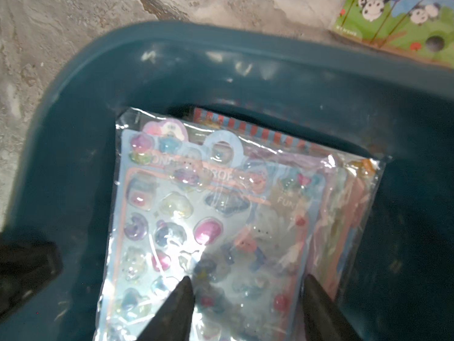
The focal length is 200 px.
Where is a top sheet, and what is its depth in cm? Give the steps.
Position in the image: (209, 219)
Endpoints: (111, 234), (306, 260)
Apparent size = √((306 - 111)² + (260 - 234)²) = 197 px
Physical size ≈ 9.0 cm
Distance from the camera = focal length × physical size / apparent size = 200 × 9.0 / 197 = 9.1 cm
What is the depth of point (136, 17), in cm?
14.7
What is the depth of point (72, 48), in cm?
16.2
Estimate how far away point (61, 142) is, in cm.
7.6
